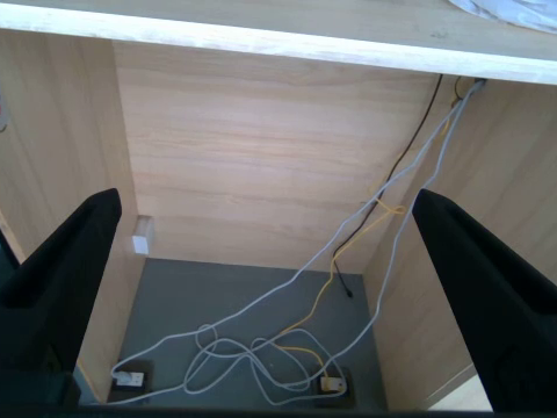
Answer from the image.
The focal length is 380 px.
Of pixel column 512, row 115 and pixel column 208, row 119, nearest the camera position is pixel column 512, row 115.
The straight-line distance between pixel column 280, row 148 and pixel column 216, row 315 is 0.546 metres.
Pixel column 548, row 346 sits 0.081 metres from the camera.
Of pixel column 280, row 148 and pixel column 71, row 142, the one sitting further away is pixel column 280, row 148.
The estimated depth of pixel column 216, row 315 from the camera is 1.179 metres.
Measured from the camera, pixel column 223, row 173 is 1.034 metres away.
